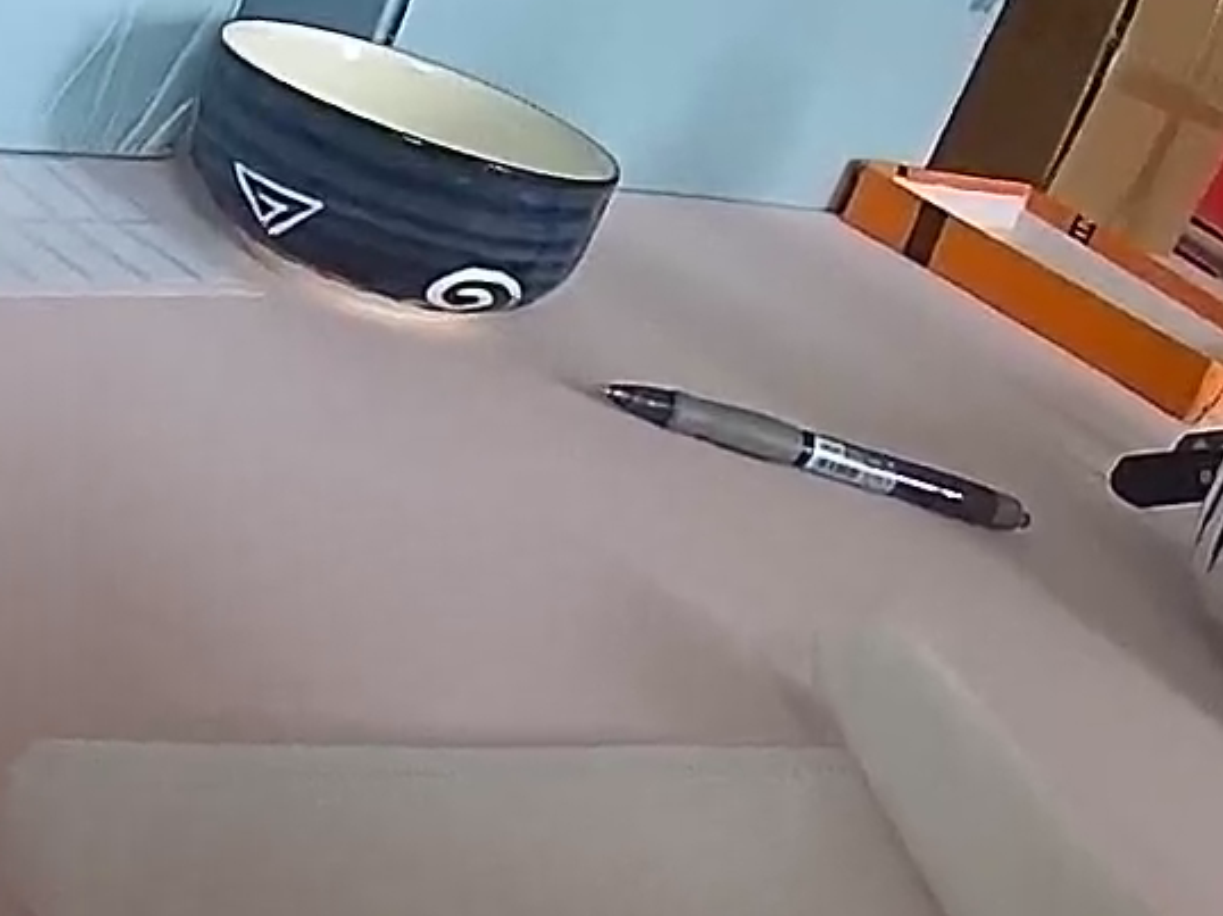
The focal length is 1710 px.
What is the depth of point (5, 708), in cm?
24.0
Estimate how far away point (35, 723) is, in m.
0.241
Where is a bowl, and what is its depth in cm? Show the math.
Pixel: (396, 173)
Edges: (200, 101), (586, 245)
Apparent size = sqrt((586 - 200)^2 + (245 - 101)^2) = 412 px
Real size ≈ 10.6 cm
Depth = focal length * real size / apparent size = 1710 * 10.6 / 412 = 44.0 cm
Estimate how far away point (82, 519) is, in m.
0.294
